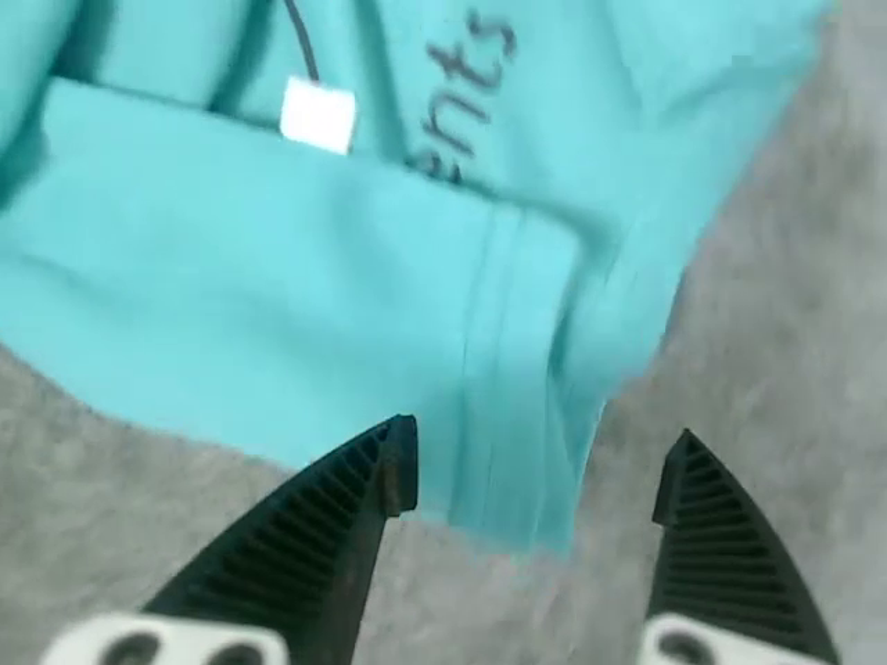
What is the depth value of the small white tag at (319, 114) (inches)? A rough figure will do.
Around 5 inches.

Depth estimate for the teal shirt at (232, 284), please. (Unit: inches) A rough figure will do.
I'd estimate 6 inches.

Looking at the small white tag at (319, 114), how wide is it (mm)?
16 millimeters or so.

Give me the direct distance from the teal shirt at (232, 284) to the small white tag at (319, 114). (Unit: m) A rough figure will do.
About 0.04 meters apart.

